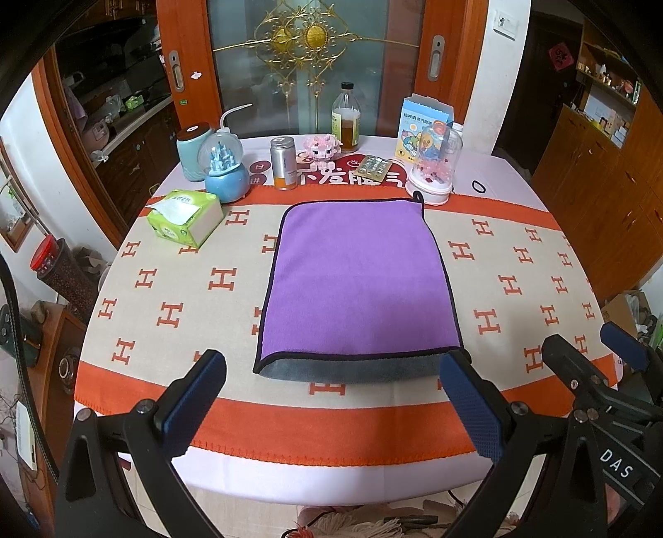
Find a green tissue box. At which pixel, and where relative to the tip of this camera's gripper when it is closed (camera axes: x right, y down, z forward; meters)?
[185,217], offset (-0.259, -0.147, 0.264)

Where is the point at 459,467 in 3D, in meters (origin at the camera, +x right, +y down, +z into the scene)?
(0.171, 0.248, 0.237)

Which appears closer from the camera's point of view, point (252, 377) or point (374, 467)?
point (374, 467)

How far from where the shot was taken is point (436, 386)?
0.31 meters

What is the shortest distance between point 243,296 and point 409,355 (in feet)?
0.85

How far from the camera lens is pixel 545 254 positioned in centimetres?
45.1

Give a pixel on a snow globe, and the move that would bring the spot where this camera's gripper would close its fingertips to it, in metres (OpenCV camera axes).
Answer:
[224,174], offset (-0.215, -0.252, 0.328)

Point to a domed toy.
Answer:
(431,166)

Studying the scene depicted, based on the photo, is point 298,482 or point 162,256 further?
point 162,256

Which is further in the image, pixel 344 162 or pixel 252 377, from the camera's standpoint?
pixel 344 162

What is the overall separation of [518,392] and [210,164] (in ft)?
2.29

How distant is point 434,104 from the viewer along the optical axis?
0.47 metres

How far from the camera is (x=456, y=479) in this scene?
229 mm

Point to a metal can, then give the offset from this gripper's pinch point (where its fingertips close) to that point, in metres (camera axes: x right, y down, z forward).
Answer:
(284, 164), offset (-0.093, -0.274, 0.348)

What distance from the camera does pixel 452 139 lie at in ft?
1.32

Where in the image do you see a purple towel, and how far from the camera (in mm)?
[356,277], 398 mm

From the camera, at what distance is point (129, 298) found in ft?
1.22

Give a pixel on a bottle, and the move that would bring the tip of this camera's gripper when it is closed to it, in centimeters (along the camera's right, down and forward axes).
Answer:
(346,118), offset (4.2, -44.2, 41.6)

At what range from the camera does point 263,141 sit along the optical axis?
68.7 cm

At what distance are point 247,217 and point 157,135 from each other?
1.59 m

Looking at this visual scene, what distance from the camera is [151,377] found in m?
0.30

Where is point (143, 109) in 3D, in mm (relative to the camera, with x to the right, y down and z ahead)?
(-1275, -1172, 1085)

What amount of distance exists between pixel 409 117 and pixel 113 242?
60.35 inches
